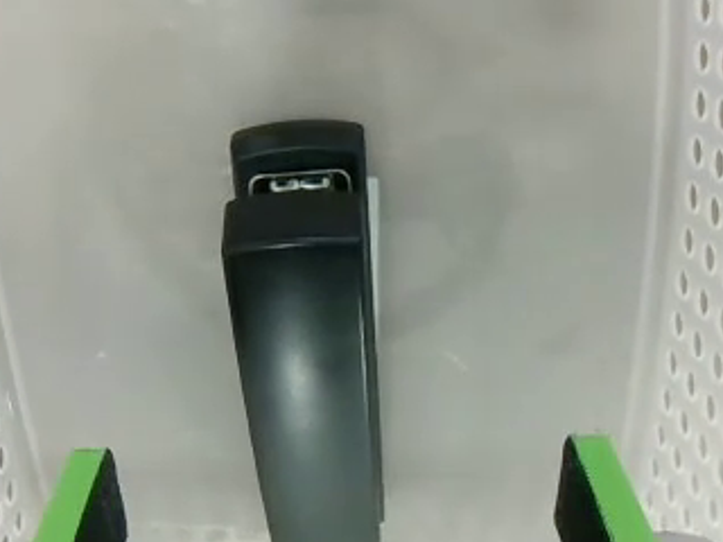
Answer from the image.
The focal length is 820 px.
* **depth of the stapler at (308,351) (centimeters):** 17.0
* **the surface at (685,421) depth from viewpoint (centimeters):** 20.6
* **distant one of the surface at (590,443), the surface at (421,134):** surface at (421,134)
